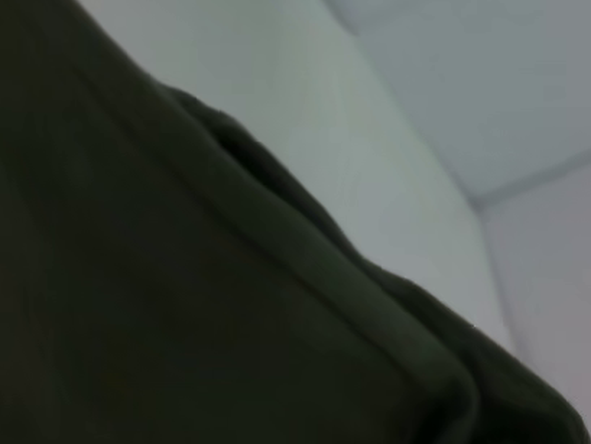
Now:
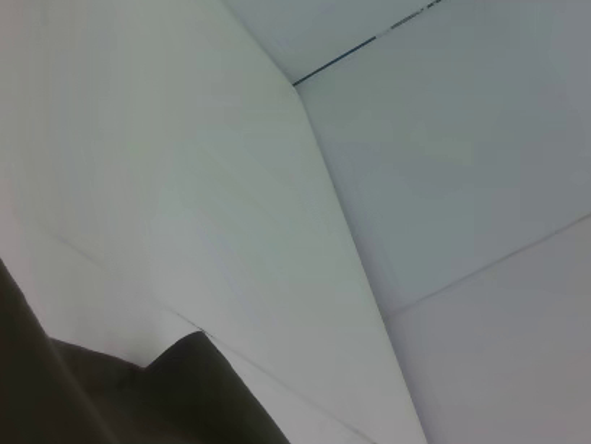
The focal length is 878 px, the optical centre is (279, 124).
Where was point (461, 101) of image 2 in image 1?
out of view
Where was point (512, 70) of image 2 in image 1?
out of view
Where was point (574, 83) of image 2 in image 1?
out of view
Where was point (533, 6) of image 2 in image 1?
out of view
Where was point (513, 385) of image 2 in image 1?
out of view
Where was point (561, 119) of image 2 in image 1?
out of view
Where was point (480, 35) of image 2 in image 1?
out of view
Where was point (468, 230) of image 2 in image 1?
out of view
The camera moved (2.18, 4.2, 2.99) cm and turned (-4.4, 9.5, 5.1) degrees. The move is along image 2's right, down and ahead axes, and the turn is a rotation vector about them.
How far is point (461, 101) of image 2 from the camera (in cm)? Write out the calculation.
Same point in image 1: out of view, so can't triangulate
Estimated depth ≈ 109.7 cm
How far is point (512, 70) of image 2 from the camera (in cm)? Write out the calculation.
Same point in image 1: out of view, so can't triangulate
Estimated depth ≈ 107.8 cm
